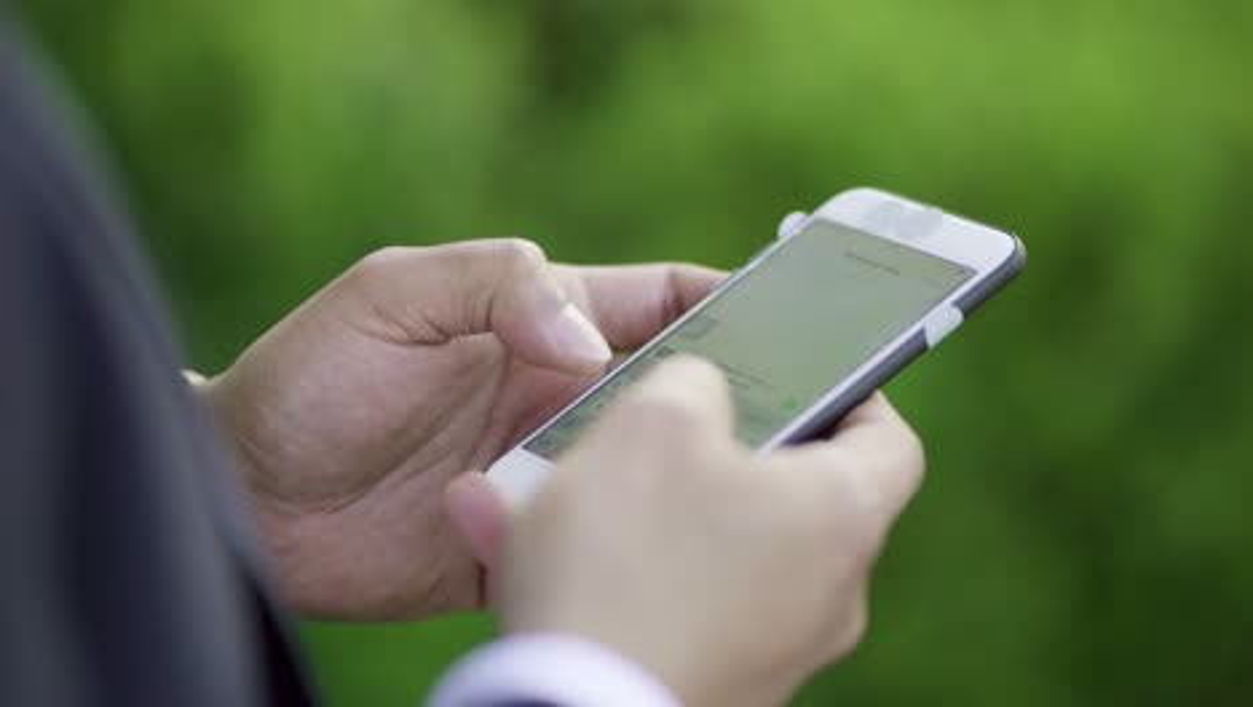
Estimate how far from the lens the white smartphone is. Use cm.

~67.4 cm

